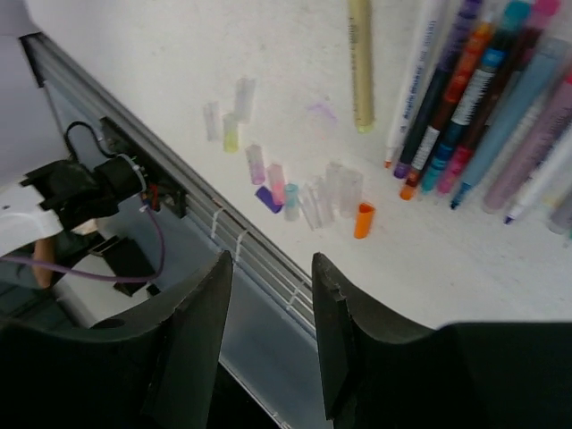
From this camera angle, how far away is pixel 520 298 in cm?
23.7

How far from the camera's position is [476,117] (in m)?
0.188

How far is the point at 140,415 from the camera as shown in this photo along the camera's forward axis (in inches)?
2.55

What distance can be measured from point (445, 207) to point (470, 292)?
0.074m

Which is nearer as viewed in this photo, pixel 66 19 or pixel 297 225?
pixel 297 225

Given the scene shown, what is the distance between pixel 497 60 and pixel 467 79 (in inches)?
0.62

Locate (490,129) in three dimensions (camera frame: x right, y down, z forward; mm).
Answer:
(110, -49, 186)

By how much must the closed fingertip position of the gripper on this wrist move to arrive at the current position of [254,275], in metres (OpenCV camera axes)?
(-0.039, 0.063, 0.349)

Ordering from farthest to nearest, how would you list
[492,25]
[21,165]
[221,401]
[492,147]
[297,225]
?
[221,401] > [21,165] > [297,225] > [492,147] > [492,25]

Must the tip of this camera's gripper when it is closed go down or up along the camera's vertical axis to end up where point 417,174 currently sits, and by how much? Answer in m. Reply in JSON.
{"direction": "up", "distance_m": 0.046}

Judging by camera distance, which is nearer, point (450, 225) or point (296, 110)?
point (450, 225)

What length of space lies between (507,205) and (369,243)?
0.388ft

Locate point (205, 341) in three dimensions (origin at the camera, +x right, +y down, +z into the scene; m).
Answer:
(-0.024, 0.036, 0.104)

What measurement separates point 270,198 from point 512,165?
8.63 inches

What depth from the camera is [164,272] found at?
81.0 cm

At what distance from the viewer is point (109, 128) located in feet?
1.788

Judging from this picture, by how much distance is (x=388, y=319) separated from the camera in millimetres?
80

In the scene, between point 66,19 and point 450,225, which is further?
point 66,19

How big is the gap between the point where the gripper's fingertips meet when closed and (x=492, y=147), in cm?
13.7

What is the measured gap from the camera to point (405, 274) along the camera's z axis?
0.976 ft

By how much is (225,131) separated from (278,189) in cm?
7.9

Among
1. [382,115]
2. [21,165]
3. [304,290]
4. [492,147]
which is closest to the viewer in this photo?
[492,147]

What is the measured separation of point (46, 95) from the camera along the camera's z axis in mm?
681

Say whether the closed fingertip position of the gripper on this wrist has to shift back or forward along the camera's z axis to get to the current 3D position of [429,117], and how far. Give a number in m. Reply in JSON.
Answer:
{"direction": "forward", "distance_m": 0.056}

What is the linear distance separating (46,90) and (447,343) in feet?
2.769

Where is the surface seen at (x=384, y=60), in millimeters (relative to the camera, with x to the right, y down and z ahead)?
(60, -97, 212)

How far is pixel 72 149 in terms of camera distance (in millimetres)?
753
